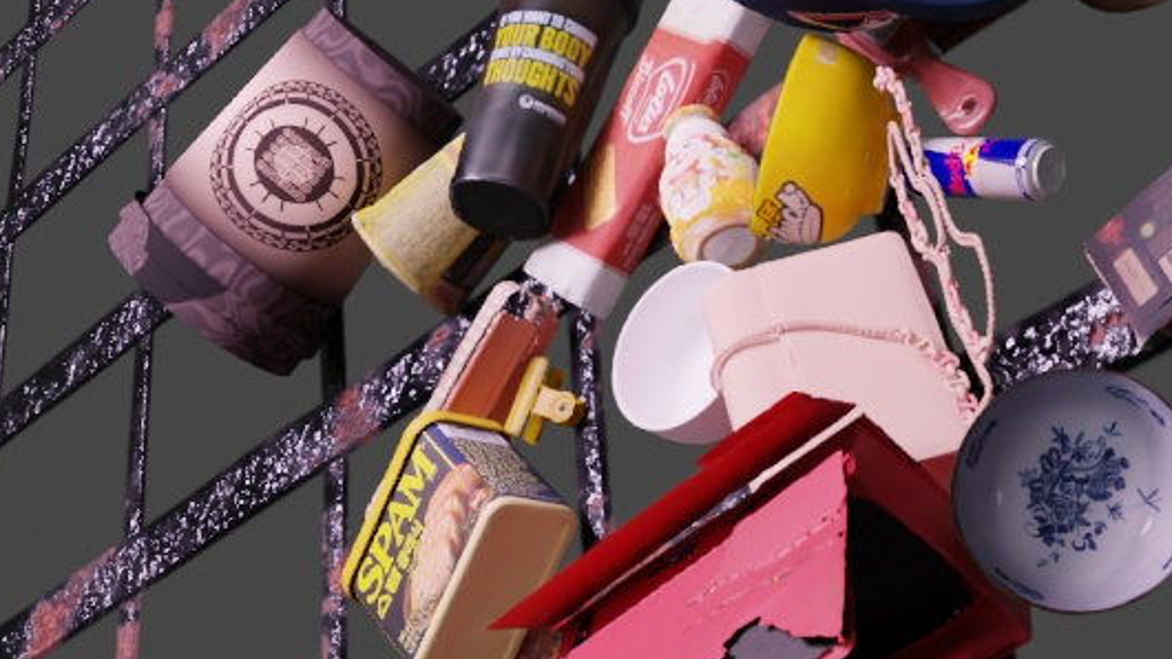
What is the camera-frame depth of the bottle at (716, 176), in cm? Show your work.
Edges: (705, 105), (712, 263)
Real span across the view ≈ 9.4 cm
Span in pixels = sqrt((712 - 705)^2 + (263 - 105)^2) = 158 px
Focal length ≈ 2030 px
Distance from the camera = focal length * real span / span in pixels = 2030 * 9.4 / 158 = 120.8 cm
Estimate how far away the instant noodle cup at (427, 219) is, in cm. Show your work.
Edges: (353, 226), (463, 141)
Real span across the view ≈ 9.4 cm
Span in pixels = sqrt((463 - 353)^2 + (226 - 141)^2) = 139 px
Distance from the camera = focal length * real span / span in pixels = 2030 * 9.4 / 139 = 137.3 cm
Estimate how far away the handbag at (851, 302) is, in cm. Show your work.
Edges: (899, 74), (899, 447)
Real span across the view ≈ 18.7 cm
Span in pixels = 447 - 74 = 373 px
Distance from the camera = focal length * real span / span in pixels = 2030 * 18.7 / 373 = 101.8 cm
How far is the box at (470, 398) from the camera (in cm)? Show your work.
Edges: (516, 280), (376, 509)
Real span across the view ≈ 17.2 cm
Span in pixels = sqrt((516 - 376)^2 + (509 - 280)^2) = 268 px
Distance from the camera = focal length * real span / span in pixels = 2030 * 17.2 / 268 = 130.3 cm
